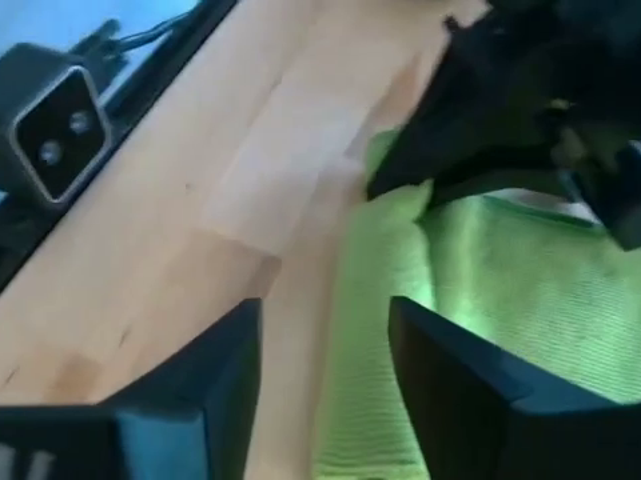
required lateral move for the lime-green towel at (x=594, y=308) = right
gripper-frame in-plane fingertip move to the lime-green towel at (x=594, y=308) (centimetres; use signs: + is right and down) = [12, 3]
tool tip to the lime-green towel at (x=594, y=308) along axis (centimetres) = 6
